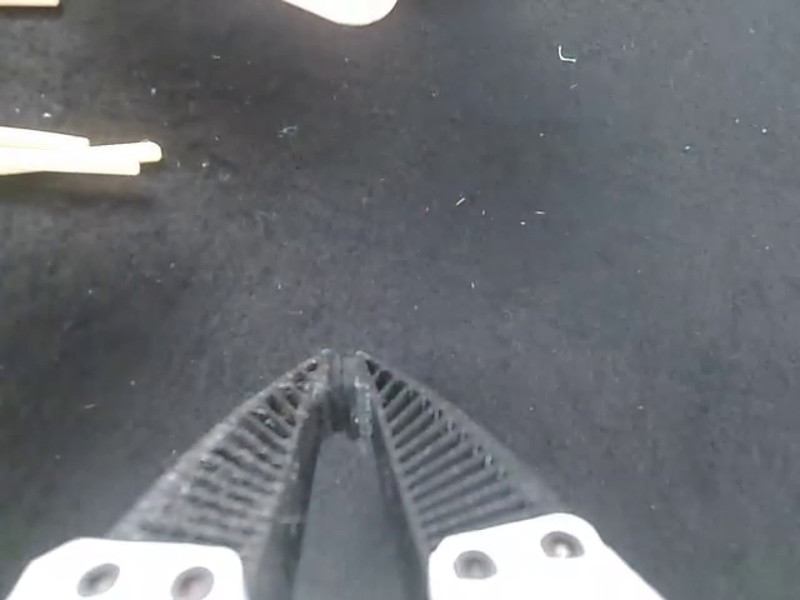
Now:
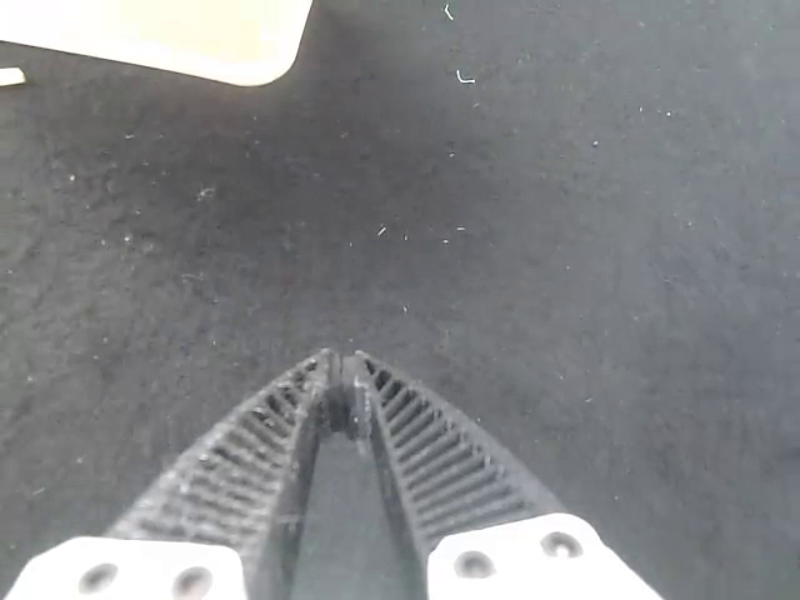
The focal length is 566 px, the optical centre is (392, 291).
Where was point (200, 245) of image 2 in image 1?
[276, 184]
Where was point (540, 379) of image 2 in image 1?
[597, 378]
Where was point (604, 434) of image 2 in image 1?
[650, 442]
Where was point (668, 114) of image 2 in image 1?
[763, 130]
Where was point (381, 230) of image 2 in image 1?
[460, 200]
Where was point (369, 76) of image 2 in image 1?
[468, 36]
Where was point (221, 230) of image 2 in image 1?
[299, 172]
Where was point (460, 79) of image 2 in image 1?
[561, 56]
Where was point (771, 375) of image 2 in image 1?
out of view
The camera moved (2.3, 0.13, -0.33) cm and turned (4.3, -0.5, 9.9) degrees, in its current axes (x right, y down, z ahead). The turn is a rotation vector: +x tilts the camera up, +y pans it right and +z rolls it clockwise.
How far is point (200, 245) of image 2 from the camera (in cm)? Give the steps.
In image 1: (276, 184)
Lens distortion: small
With the camera's turn undone = (276, 184) rotated by (-4.3, 0.5, -9.9) degrees = (269, 248)
Shift in x = 269 - 200 = 69 px
Pixels from centre = 269 - 392 = -123 px
Depth = (focal length × move right - pixels from centre × move ahead) / shift = (566 × 2.3 - (-123) × (-0.33)) / 69 = (1301.8 - 40.59) / 69 = 1261.21 / 69 = 18.3 cm
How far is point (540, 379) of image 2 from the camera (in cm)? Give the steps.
In image 1: (597, 378)
Lens distortion: small
With the camera's turn undone = (597, 378) rotated by (-4.3, 0.5, -9.9) degrees = (621, 384)
Shift in x = 621 - 540 = 81 px
Pixels from centre = 621 - 392 = 229 px
Depth = (focal length × move right - pixels from centre × move ahead) / shift = (566 × 2.3 - 229 × (-0.33)) / 81 = (1301.8 - (-75.57)) / 81 = 1377.37 / 81 = 17.0 cm
